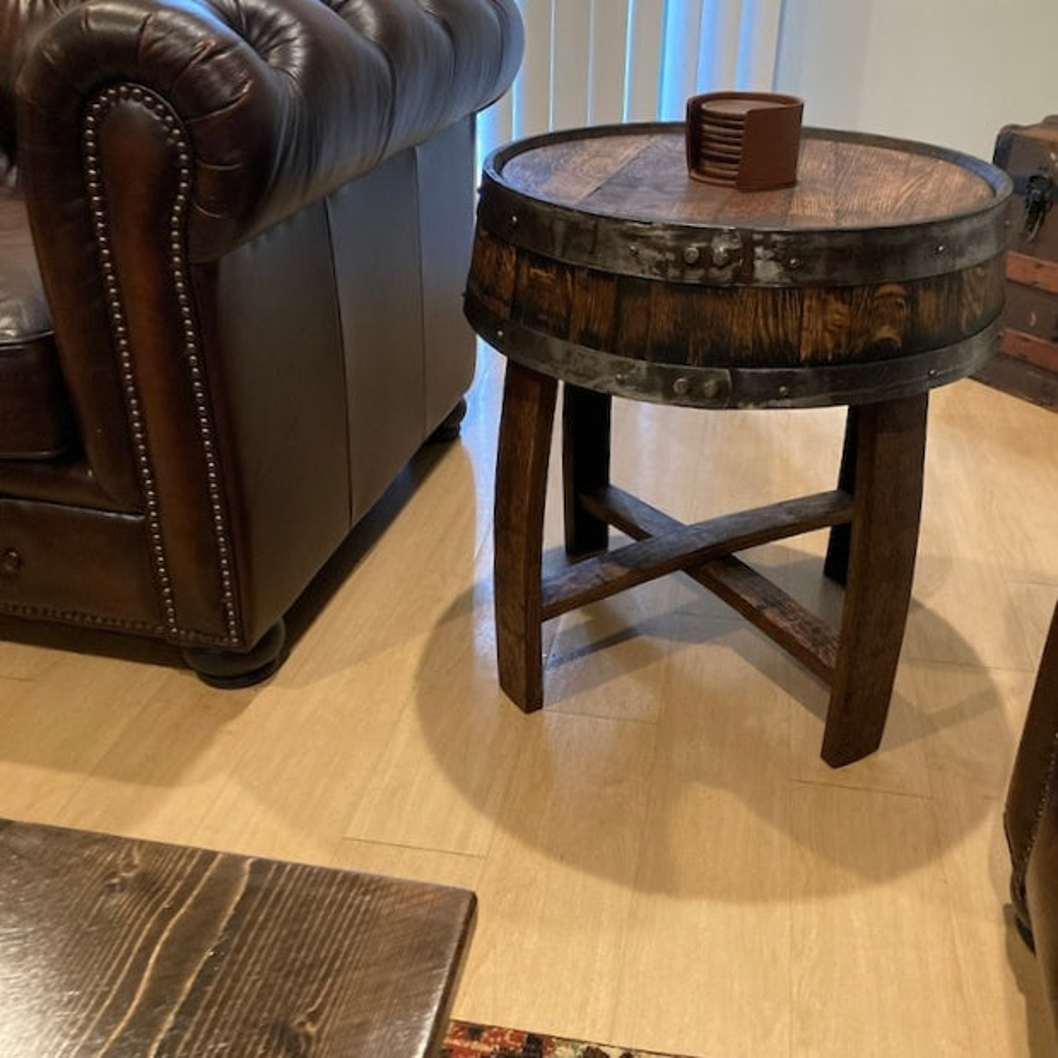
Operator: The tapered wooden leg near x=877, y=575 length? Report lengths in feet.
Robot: 1.2
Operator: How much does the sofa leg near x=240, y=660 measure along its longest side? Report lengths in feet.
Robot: 0.3
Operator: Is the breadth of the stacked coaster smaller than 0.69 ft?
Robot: yes
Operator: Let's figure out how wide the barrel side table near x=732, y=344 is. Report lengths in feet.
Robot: 2.0
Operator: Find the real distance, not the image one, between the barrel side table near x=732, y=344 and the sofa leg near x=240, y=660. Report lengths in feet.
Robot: 2.4
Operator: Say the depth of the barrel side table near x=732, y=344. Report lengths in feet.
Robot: 5.3
